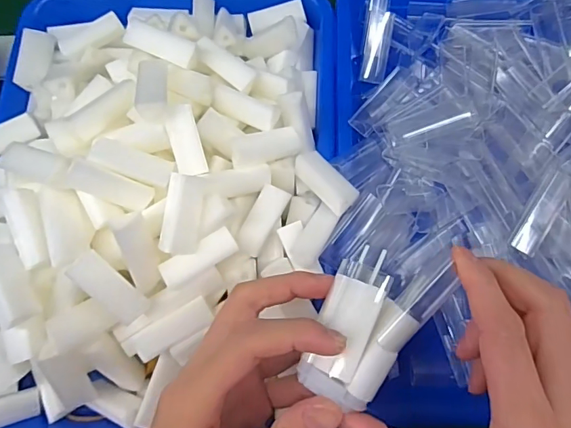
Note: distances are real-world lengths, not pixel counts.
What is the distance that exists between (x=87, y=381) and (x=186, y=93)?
0.611ft

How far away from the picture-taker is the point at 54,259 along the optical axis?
0.275 meters

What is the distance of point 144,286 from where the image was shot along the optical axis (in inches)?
10.87

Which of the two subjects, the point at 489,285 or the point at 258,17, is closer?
the point at 489,285

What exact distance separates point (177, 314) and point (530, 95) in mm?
264

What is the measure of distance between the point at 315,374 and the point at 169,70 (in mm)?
207

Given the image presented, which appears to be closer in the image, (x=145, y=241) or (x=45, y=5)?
(x=145, y=241)

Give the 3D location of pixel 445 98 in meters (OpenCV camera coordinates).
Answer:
(0.114, -0.082, 0.302)

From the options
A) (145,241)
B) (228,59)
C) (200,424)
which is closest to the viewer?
(200,424)

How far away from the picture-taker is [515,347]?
17.7 cm

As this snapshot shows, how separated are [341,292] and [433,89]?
169mm

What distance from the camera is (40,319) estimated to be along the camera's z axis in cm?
28.3

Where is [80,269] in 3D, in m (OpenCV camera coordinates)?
(-0.110, 0.029, 0.271)

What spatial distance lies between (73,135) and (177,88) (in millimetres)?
68

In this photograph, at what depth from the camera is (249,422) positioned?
0.844ft

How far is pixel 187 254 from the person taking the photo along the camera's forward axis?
0.924 ft

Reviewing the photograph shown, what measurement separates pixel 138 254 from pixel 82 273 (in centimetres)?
3.0

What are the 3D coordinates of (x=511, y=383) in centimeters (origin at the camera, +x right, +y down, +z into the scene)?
(9.0, 6.7, 17.6)

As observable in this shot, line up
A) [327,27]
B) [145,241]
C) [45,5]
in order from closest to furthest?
[145,241] → [327,27] → [45,5]

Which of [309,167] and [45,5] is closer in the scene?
[309,167]

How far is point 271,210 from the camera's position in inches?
11.59

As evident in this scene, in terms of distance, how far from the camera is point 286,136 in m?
0.302

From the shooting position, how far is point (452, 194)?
28.7 cm
